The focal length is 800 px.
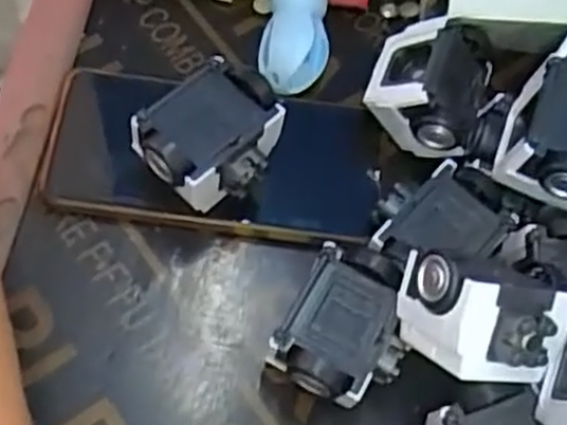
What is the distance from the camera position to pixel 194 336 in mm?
360

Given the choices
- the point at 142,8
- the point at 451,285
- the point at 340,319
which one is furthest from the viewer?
the point at 142,8

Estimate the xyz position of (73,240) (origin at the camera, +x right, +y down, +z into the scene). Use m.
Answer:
(-0.099, 0.013, 0.374)

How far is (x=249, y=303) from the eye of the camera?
14.66 inches

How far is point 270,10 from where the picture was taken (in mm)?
442

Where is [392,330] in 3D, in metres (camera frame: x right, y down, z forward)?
(0.046, 0.049, 0.335)

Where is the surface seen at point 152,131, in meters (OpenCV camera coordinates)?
(-0.056, -0.035, 0.340)

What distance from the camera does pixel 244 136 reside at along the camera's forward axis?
0.347 meters

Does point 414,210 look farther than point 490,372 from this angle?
Yes

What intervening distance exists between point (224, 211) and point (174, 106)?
2.31 inches

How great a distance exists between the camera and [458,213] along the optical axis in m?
0.362

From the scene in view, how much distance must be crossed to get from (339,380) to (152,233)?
0.121 meters

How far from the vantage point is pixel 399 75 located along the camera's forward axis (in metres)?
0.395

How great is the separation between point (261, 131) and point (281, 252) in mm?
64

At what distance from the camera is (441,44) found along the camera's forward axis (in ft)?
1.278

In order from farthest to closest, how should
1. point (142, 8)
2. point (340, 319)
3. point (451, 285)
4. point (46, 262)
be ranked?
1. point (142, 8)
2. point (46, 262)
3. point (340, 319)
4. point (451, 285)

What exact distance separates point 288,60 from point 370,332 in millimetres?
149

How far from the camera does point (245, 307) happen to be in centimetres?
37.1

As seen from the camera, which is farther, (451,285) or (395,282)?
(395,282)

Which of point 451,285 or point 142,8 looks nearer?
point 451,285

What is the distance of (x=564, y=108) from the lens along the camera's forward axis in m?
0.336

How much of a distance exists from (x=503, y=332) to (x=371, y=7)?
0.222 meters
